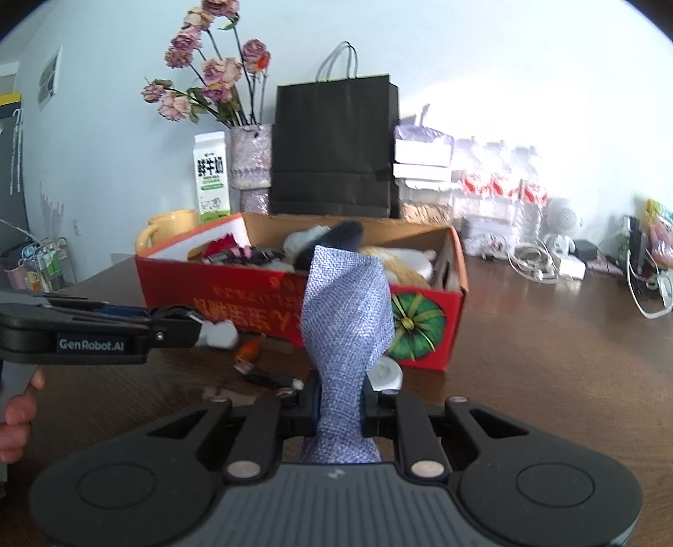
Length of the straight line joining the twisted blue-grey cloth at column 347, row 312 and the surface at column 498, row 165? Reply in plain English.
That's roughly 58.2 cm.

Length of the straight line joining the surface at column 172, row 113 and the surface at column 356, row 391? Reply in plain English.
That's roughly 69.7 cm.

Length of the straight line joining the surface at column 120, row 396 and the surface at column 481, row 313? Reply in plain English.
That's roughly 36.8 cm.

Length of the straight line joining the surface at column 315, row 456 and the surface at column 295, row 339? Reply in plain English.
That's roughly 17.5 cm.

Verify: the twisted blue-grey cloth at column 347, row 312 has smaller depth from the camera than the surface at column 295, row 339.
Yes

Estimate the camera's range to the surface at column 481, row 313. Reply in plain English.
It's about 32.9 cm away.

How far into the scene is the surface at column 172, row 113, counting from the camera? Reply in plain English.
The surface at column 172, row 113 sits about 51.4 cm away.

depth check: the surface at column 498, row 165 beyond the surface at column 120, row 396?
Yes

